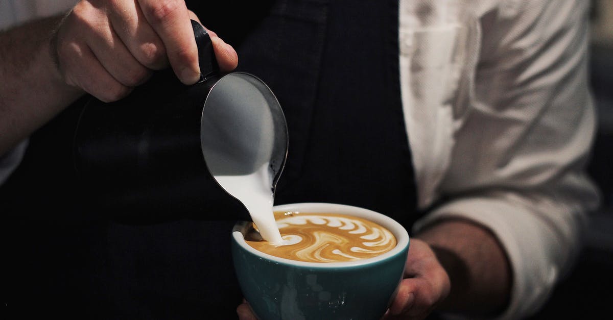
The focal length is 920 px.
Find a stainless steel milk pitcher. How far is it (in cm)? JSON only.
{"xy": [179, 144], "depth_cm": 50.0}
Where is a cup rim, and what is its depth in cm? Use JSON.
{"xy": [331, 210], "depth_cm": 59.4}
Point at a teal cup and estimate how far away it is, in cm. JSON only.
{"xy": [320, 279], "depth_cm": 49.5}
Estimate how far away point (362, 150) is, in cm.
68.7
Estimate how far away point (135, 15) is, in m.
0.507
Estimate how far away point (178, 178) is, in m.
0.508
